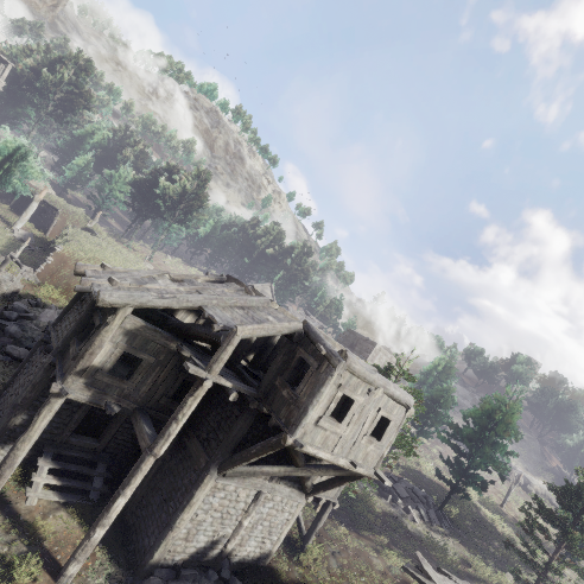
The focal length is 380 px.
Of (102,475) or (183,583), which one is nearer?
(183,583)

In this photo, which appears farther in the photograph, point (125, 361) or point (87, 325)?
point (125, 361)

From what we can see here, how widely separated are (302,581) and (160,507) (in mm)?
6825

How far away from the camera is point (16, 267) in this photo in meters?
26.0

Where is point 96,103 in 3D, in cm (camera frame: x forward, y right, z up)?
(5428, -2623, 2498)

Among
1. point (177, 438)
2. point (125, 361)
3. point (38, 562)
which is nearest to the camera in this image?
point (38, 562)

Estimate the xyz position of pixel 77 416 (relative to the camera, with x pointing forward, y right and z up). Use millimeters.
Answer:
(14375, -8195, -4816)

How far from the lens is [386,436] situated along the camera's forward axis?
528 inches

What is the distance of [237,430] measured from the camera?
12.5 m

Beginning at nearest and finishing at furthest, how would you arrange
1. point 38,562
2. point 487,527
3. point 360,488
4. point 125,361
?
point 38,562
point 125,361
point 360,488
point 487,527

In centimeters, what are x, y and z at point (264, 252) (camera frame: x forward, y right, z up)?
(6964, -495, 680)

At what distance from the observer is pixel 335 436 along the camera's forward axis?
12009 mm

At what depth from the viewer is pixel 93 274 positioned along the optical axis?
1484 centimetres

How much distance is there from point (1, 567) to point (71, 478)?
3.96 meters

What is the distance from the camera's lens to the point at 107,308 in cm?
1273

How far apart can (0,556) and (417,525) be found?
912 inches

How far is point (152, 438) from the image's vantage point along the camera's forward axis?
11.7m

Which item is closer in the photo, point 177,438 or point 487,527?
point 177,438

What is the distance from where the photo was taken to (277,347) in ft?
69.9

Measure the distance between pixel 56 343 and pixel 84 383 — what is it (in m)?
3.01

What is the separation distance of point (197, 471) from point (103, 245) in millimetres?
26015

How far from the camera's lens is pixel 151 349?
42.7 feet

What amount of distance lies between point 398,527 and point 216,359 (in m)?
18.7
